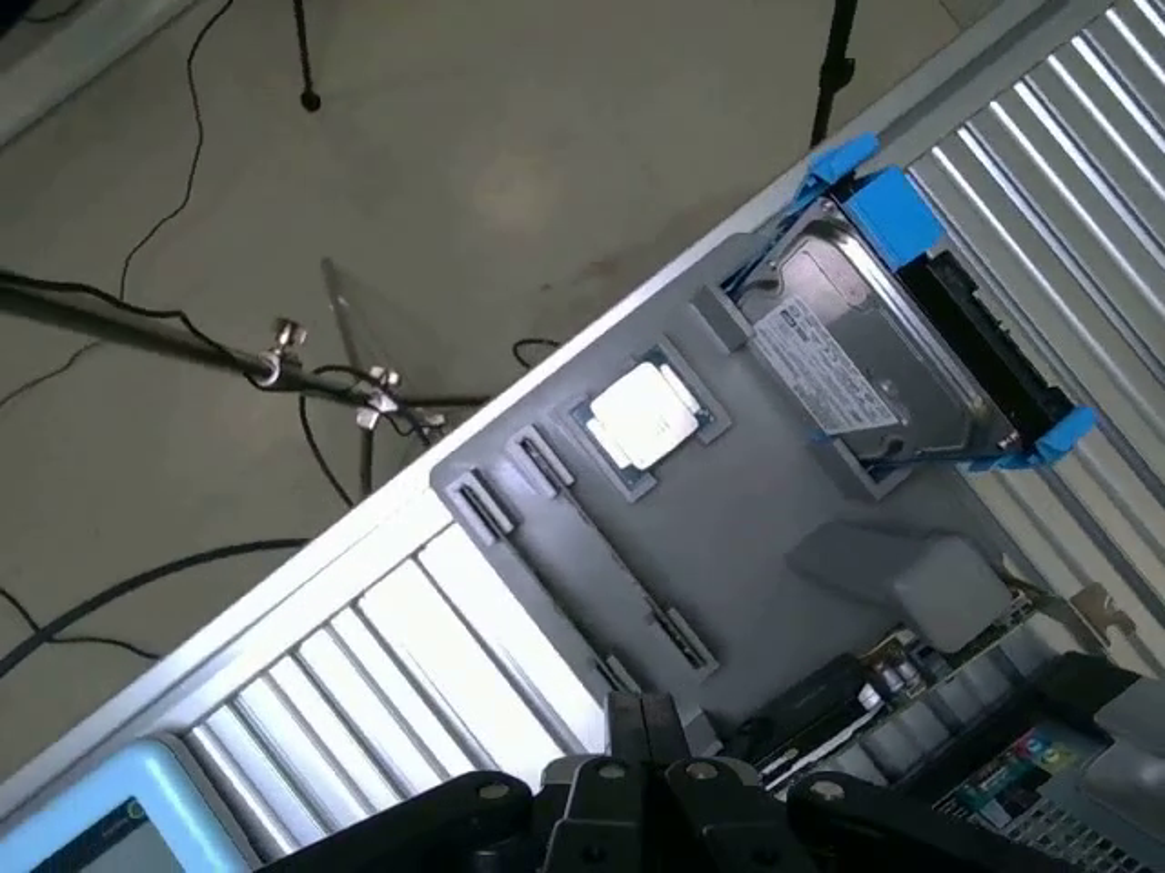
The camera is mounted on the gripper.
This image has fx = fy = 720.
- Tell me the width of the processor chip at pixel (641, 415) in the real world. (Unit: inches) Answer in a sentence.
- The breadth of the processor chip at pixel (641, 415) is about 1.9 inches.
- Distance of the hard drive at pixel (856, 348) relative to the processor chip at pixel (641, 415)? (Unit: inches) Answer in a sentence.
- The processor chip at pixel (641, 415) and the hard drive at pixel (856, 348) sit about 4.6 inches from each other.
- I want to know how far the grey tray at pixel (765, 528) is from the camera. (Unit: inches) Answer in a sentence.
- In camera coordinates, the grey tray at pixel (765, 528) has a depth of 14.0 inches.
- How much distance separates the camera from the processor chip at pixel (641, 415)? (Unit: inches) Answer in a sentence.
- The distance between the camera and the processor chip at pixel (641, 415) comes out to 13.6 inches.
